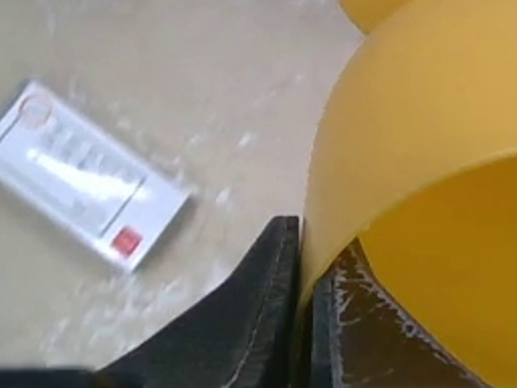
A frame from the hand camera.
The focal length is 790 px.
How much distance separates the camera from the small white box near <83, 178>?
44.3 centimetres
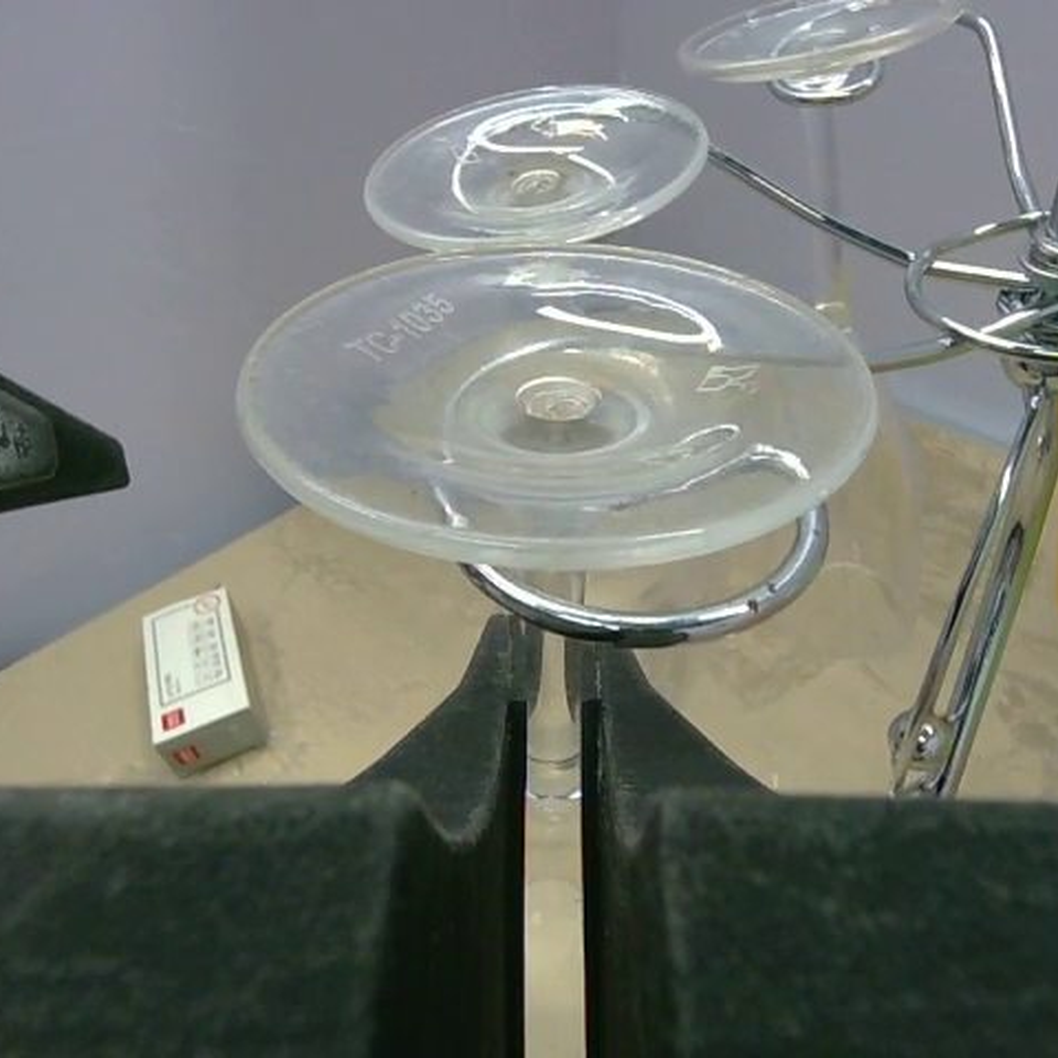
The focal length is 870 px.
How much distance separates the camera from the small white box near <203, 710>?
48.9 centimetres
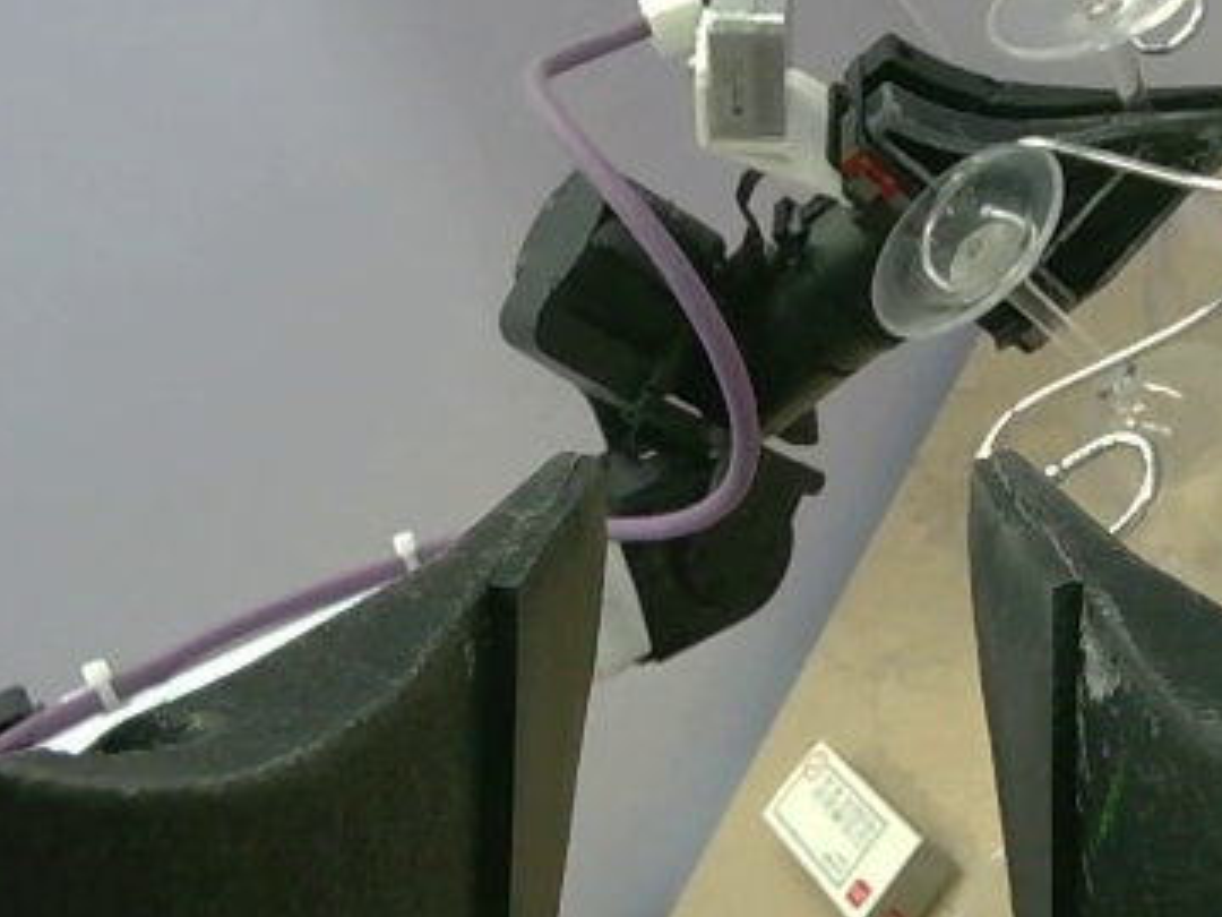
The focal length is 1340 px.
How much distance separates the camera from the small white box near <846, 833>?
70.9 centimetres
